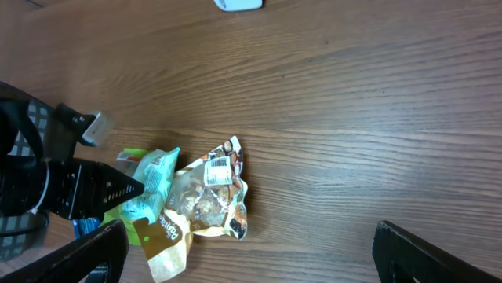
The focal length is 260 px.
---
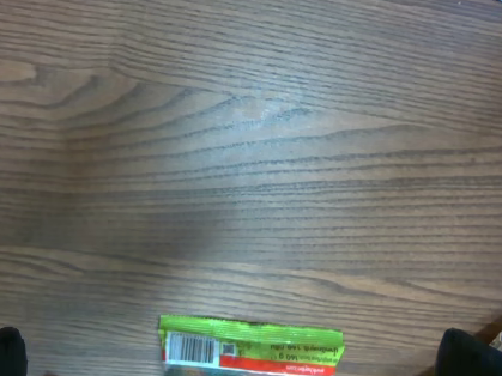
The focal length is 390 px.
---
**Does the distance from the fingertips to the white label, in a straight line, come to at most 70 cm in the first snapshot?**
Yes.

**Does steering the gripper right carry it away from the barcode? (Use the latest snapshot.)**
Yes.

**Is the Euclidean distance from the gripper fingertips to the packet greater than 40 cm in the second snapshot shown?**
No.

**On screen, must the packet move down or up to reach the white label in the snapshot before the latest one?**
Up.

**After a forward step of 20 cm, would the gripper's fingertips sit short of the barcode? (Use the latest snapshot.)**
No.

